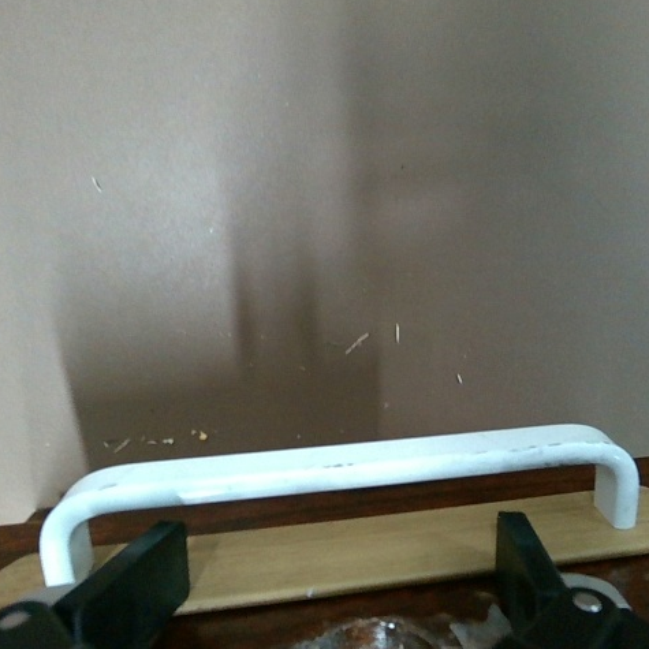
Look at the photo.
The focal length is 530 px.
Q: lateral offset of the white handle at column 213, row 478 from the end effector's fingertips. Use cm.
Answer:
left: 3.7
